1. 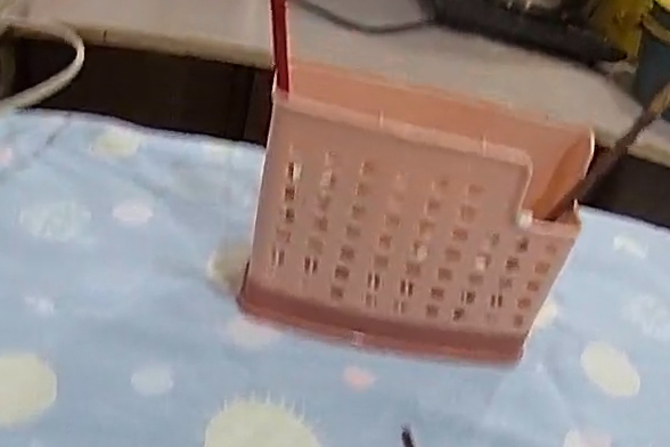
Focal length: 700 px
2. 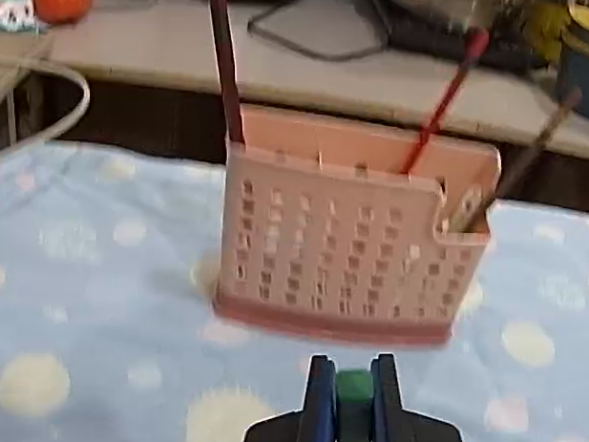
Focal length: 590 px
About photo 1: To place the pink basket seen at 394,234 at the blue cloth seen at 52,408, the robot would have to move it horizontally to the left in the image.
